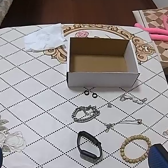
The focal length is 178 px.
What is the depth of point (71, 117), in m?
0.44
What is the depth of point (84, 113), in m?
0.44
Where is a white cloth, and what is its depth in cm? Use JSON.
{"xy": [45, 38], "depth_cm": 55.5}
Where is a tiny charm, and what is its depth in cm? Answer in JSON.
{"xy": [109, 104], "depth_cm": 45.6}
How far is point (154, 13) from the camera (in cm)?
99.3
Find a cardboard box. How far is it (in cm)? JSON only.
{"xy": [102, 82], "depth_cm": 45.5}
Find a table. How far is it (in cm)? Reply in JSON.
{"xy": [21, 99], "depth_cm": 45.7}
